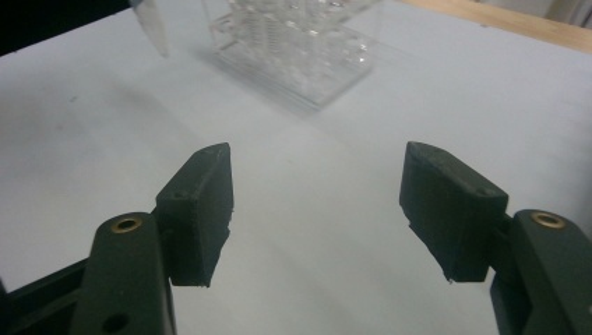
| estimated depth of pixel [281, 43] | 254 millimetres. |
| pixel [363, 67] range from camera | 291 millimetres. |
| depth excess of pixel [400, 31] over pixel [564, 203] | 145 millimetres. |
